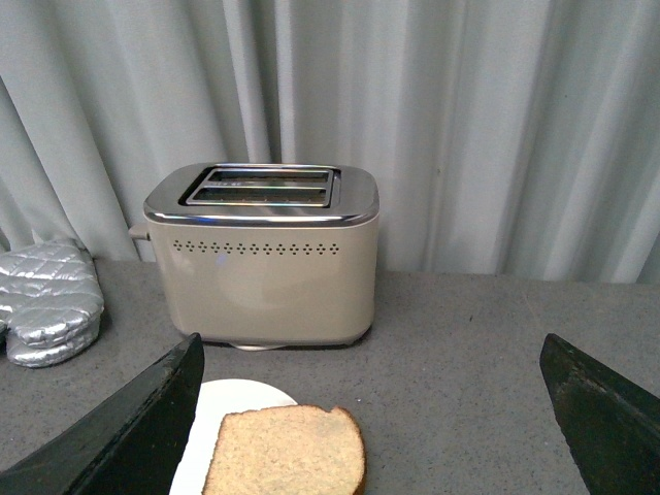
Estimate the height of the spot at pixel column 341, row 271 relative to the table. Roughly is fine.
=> 0.12 m
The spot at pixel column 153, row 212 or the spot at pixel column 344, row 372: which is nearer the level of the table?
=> The spot at pixel column 344, row 372
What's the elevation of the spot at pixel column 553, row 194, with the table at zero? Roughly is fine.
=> 0.13 m
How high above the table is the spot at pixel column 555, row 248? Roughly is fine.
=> 0.05 m
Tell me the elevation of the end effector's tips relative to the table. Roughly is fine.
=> 0.28 m
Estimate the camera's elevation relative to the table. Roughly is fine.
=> 0.35 m
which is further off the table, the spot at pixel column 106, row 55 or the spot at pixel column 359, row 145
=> The spot at pixel column 106, row 55
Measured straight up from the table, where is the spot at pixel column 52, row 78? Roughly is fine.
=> 0.28 m
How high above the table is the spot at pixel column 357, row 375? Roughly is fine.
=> 0.00 m
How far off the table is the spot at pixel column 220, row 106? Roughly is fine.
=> 0.24 m
